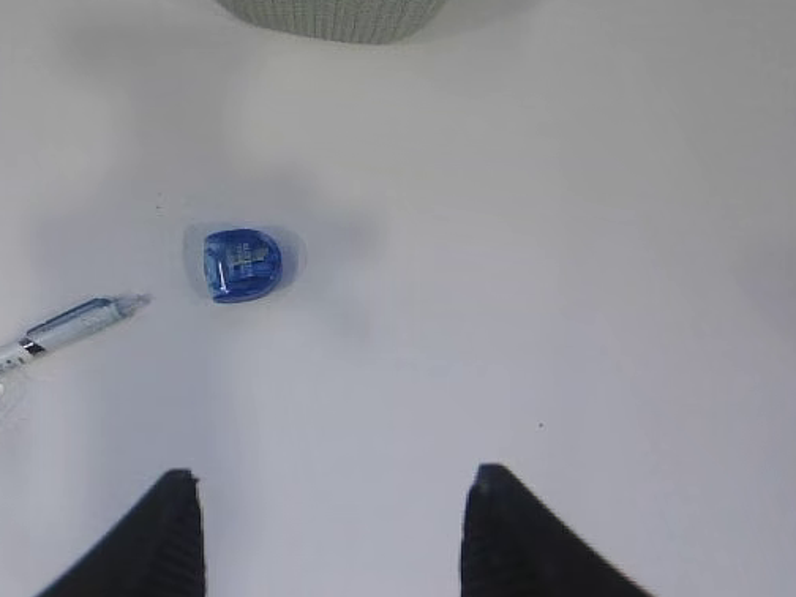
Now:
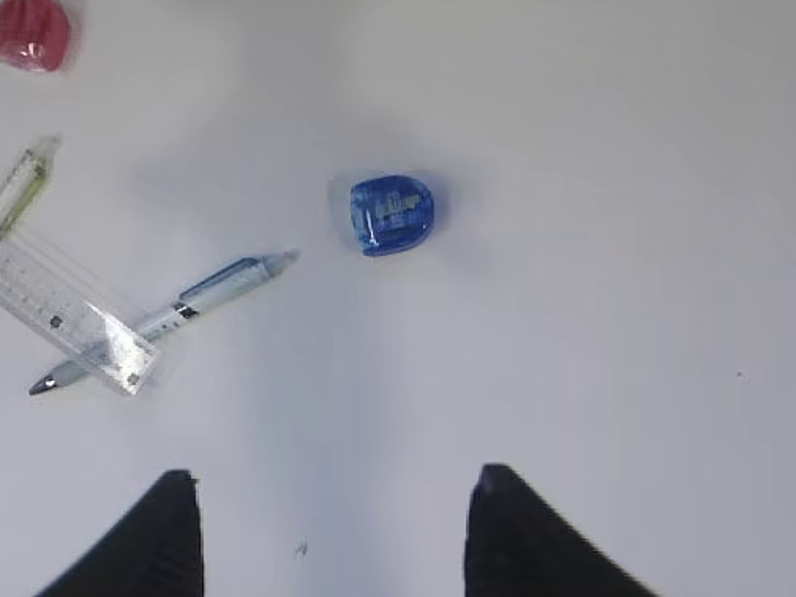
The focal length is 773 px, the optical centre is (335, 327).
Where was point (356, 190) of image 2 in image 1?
[209, 240]
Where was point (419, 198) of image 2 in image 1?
[267, 251]
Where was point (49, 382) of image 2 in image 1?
out of view
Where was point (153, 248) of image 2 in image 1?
[4, 284]
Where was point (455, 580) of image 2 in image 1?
out of view
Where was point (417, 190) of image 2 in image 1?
[266, 243]
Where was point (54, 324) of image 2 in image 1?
out of view
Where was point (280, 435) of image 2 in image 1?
[122, 473]
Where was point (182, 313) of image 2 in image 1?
[28, 349]
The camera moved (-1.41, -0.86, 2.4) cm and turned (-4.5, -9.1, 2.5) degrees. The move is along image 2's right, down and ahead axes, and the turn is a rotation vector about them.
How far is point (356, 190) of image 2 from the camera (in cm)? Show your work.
Same point in image 1: (209, 240)
Lens distortion: small
Without the rotation = (209, 240) rotated by (4.5, 9.1, -2.5) degrees = (327, 182)
Disparity in x = 327 - 356 = -29 px
Pixels from centre = 327 - 335 = -8 px
Depth = (focal length * move right - pixels from centre * move ahead) / disparity = (773 * (-1.41) - (-8) * 2.4) / (-29) = (-1089.93 - (-19.2)) / (-29) = -1070.73 / (-29) = 36.9 cm
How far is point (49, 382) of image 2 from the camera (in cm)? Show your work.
Same point in image 1: out of view, so can't triangulate
Depth ~ 39.8 cm
